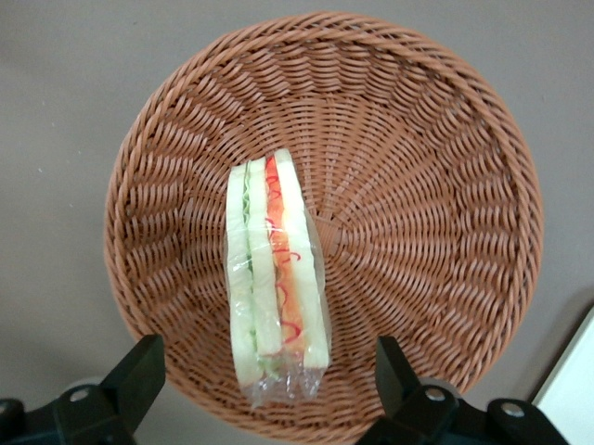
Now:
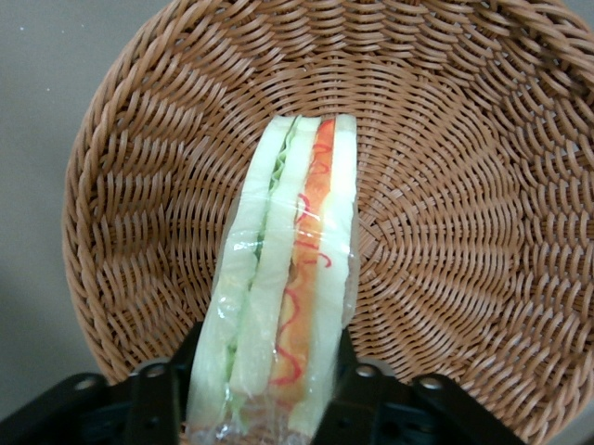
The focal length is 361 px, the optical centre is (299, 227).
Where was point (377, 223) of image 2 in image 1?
[335, 216]
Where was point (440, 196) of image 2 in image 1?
[373, 179]
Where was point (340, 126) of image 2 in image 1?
[279, 159]
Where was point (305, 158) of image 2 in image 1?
[262, 191]
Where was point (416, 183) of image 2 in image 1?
[352, 176]
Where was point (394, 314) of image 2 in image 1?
[375, 278]
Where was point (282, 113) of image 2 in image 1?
[236, 163]
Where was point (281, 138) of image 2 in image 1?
[241, 183]
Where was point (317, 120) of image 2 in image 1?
[263, 160]
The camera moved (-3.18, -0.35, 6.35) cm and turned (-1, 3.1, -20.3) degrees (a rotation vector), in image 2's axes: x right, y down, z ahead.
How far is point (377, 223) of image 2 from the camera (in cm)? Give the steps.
Same point in image 1: (335, 216)
Lens distortion: small
Corrected for the turn = (335, 216) rotated by (1, -3.1, 20.3) degrees = (318, 220)
Parallax in x = 318 - 377 = -59 px
Pixels from centre = 318 - 299 = 19 px
Depth = (focal length * move right - pixels from centre * move ahead) / parallax = (361 * (-3.18) - 19 * 6.35) / (-59) = (-1147.98 - 120.65) / (-59) = -1268.63 / (-59) = 21.5 cm
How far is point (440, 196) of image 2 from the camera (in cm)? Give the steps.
Same point in image 1: (373, 179)
Lens distortion: small
Corrected for the turn = (373, 179) rotated by (1, -3.1, 20.3) degrees = (366, 198)
Parallax in x = 366 - 440 = -74 px
Pixels from centre = 366 - 299 = 67 px
Depth = (focal length * move right - pixels from centre * move ahead) / parallax = (361 * (-3.18) - 67 * 6.35) / (-74) = (-1147.98 - 425.45) / (-74) = -1573.43 / (-74) = 21.3 cm
